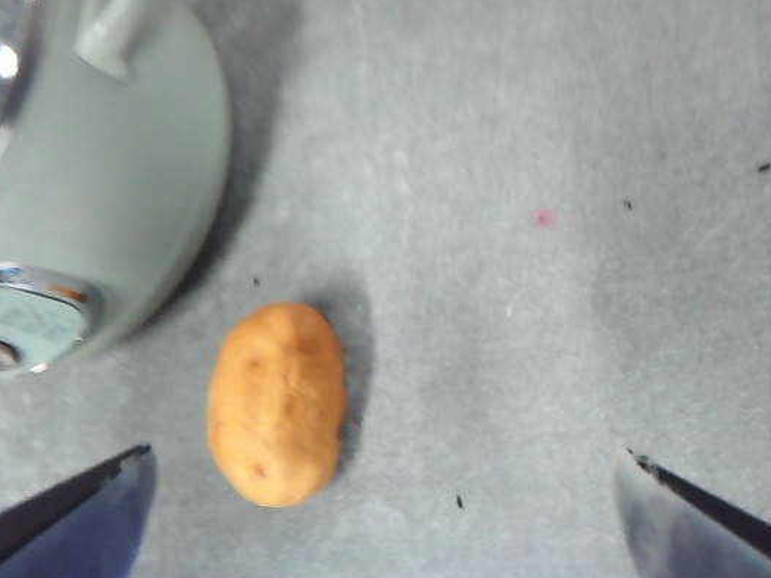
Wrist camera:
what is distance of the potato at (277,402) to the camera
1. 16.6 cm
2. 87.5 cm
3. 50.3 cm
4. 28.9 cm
4. 28.9 cm

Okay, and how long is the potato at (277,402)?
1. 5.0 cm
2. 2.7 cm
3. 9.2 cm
3. 9.2 cm

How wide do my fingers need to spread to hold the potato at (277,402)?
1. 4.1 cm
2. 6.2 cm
2. 6.2 cm

